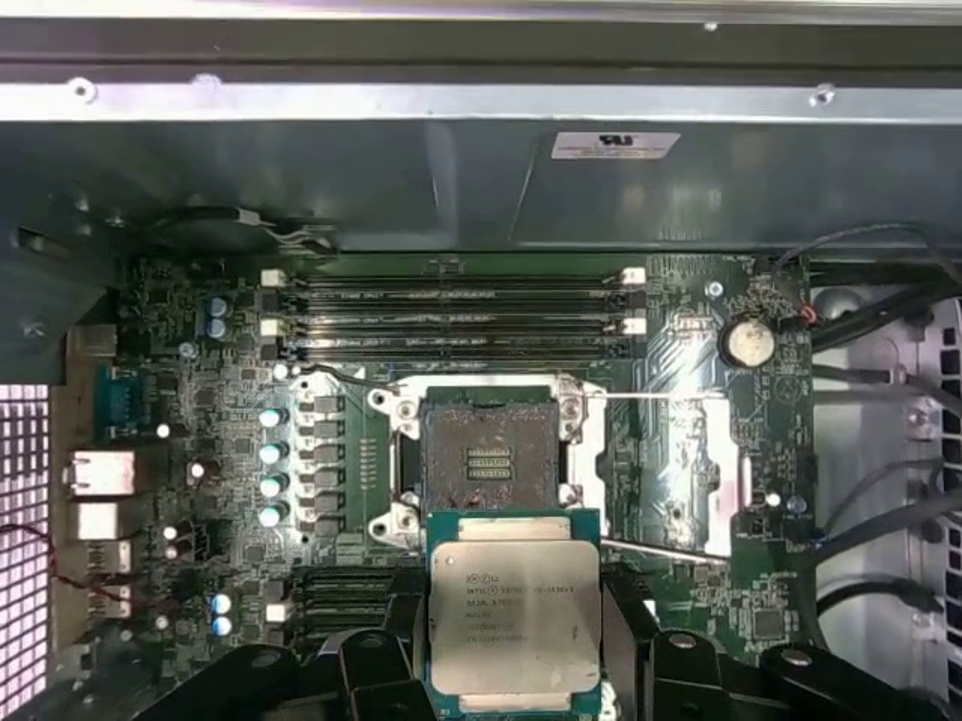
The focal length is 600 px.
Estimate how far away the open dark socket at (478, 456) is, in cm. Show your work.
Physical span ≈ 5.8 cm
Edges: (423, 456), (558, 456)
Span in pixels = 558 - 423 = 135 px
Depth = focal length × physical span / span in pixels = 600 × 5.8 / 135 = 25.8 cm
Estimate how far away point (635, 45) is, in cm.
11.0
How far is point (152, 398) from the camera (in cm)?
25.6
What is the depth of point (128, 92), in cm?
10.9
